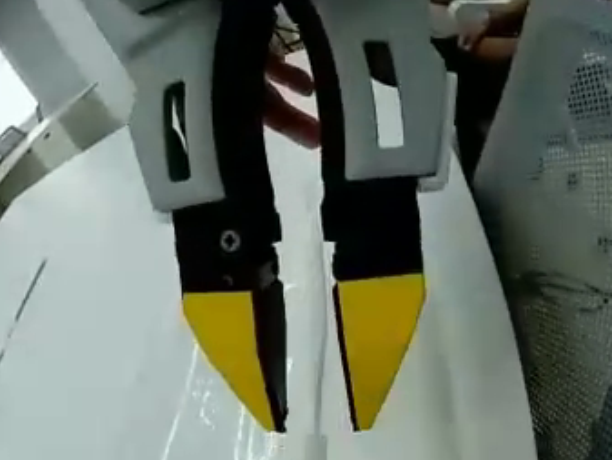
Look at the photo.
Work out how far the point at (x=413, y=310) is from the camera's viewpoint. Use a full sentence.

The distance from the camera to the point at (x=413, y=310) comes out to 89 millimetres.

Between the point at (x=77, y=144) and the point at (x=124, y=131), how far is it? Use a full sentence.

The 3D distance between the point at (x=124, y=131) and the point at (x=77, y=144) comes to 2985 millimetres.

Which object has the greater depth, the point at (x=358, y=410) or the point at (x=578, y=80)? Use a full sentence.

Comparing the point at (x=578, y=80) and the point at (x=358, y=410), the more distant object is the point at (x=578, y=80).

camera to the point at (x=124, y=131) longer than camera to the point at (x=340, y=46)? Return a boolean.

True

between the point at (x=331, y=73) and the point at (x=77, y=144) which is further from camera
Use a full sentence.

In this photo, of the point at (x=331, y=73) and the point at (x=77, y=144), the more distant one is the point at (x=77, y=144).

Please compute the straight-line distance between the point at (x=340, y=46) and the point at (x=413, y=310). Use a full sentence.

A straight line from the point at (x=340, y=46) to the point at (x=413, y=310) would be 65 millimetres long.

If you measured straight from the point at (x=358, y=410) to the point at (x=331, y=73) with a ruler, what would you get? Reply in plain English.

Straight-line distance, the point at (x=358, y=410) to the point at (x=331, y=73): 88 millimetres.

